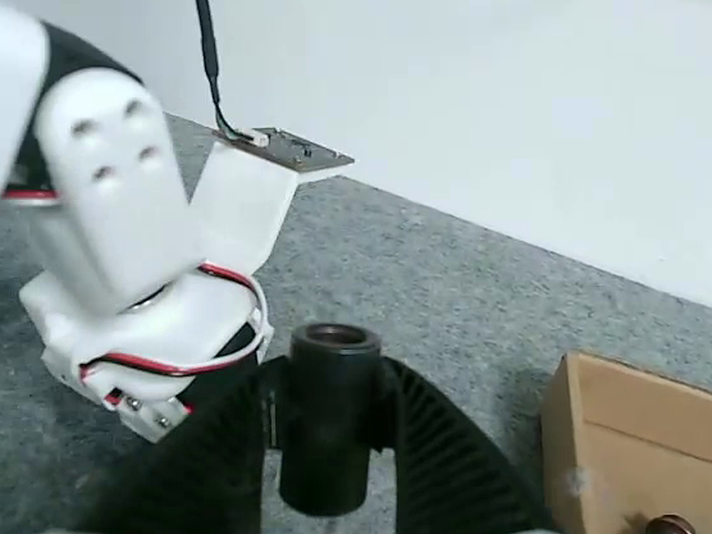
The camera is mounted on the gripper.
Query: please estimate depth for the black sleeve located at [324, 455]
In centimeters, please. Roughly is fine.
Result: Looks like 12 centimeters.
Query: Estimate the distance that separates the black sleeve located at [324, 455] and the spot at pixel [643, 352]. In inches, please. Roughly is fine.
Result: ~12 inches
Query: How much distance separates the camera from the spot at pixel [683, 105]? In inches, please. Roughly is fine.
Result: That's 15 inches.
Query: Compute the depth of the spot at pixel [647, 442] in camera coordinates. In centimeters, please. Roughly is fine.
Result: 30 centimeters.
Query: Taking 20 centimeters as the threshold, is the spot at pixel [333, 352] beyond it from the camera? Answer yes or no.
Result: no
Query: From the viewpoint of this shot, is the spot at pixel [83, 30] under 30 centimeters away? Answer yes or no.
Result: no
